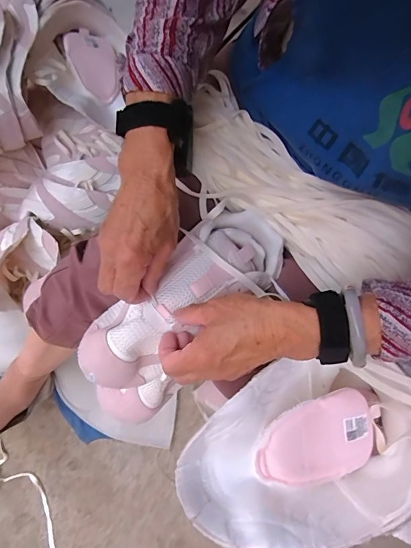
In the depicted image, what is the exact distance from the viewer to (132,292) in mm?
340

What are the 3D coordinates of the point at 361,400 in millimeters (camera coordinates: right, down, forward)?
(153, 124, 377)

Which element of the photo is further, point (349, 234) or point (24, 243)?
point (24, 243)

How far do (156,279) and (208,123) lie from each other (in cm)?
18.3

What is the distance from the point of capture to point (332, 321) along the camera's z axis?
0.987 feet

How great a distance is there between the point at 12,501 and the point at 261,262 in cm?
67.3

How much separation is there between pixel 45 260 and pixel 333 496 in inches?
19.48

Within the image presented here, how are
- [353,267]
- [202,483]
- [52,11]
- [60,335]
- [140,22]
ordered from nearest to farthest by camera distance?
1. [140,22]
2. [202,483]
3. [353,267]
4. [60,335]
5. [52,11]

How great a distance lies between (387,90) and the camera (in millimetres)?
294

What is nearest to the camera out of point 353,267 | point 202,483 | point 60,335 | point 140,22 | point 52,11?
point 140,22

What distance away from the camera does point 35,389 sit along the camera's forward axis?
642mm

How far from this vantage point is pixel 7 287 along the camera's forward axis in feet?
2.11

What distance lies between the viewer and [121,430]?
2.363ft

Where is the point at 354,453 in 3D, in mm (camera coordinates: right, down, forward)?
(147, 178, 384)

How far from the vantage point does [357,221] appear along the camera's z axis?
1.289 ft

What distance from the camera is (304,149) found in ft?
1.21

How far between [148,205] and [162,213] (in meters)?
0.01

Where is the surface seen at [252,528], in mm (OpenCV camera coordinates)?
(39, 216, 328)

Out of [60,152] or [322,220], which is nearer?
[322,220]

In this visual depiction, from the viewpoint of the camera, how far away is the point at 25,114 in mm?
561

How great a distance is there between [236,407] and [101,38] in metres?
0.65

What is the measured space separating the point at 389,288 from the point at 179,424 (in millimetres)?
557
